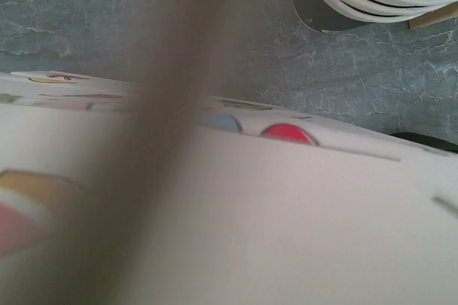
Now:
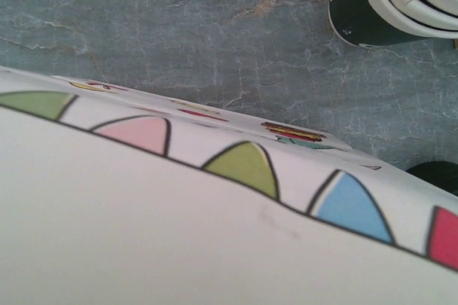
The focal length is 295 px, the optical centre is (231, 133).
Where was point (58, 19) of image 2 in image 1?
[39, 24]
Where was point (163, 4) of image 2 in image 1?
[138, 4]
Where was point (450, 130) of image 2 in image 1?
[410, 104]
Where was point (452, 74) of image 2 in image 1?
[409, 52]
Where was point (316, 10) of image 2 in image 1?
[281, 1]
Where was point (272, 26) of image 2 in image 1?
[242, 19]
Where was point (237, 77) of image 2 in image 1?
[214, 69]
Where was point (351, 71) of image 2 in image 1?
[318, 55]
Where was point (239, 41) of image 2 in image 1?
[213, 35]
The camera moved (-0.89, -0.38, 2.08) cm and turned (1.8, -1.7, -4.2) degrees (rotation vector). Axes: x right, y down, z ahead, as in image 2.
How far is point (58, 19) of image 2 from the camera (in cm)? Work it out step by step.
Match in image 1: (39, 24)
Lens distortion: small
Corrected for the turn = (39, 24) rotated by (-1.8, 1.7, 4.2) degrees = (61, 23)
Shift in y = 23 - 19 = 4 px, too small to triangulate
Estimated depth ≈ 25.0 cm
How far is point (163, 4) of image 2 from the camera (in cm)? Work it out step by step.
Match in image 1: (138, 4)
Lens distortion: small
Corrected for the turn = (138, 4) rotated by (-1.8, 1.7, 4.2) degrees = (158, 10)
Shift in y = 10 - 4 = 6 px, too small to triangulate
Estimated depth ≈ 24.4 cm
